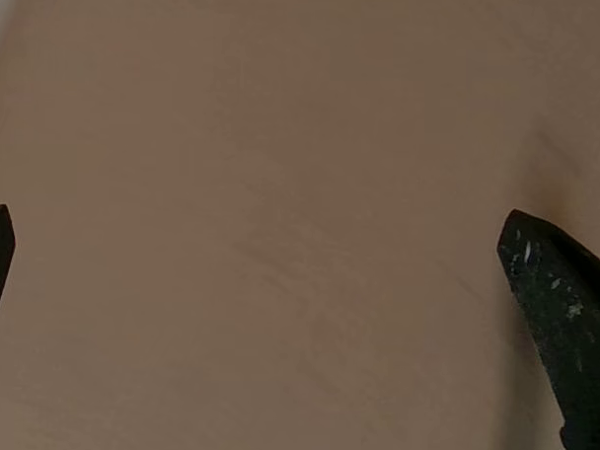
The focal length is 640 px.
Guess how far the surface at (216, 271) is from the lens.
roughly 25.9 cm
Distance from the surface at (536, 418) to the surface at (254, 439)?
roughly 10.1 cm
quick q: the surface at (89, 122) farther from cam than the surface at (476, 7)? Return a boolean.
true
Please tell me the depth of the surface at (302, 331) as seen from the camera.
roughly 24.6 cm
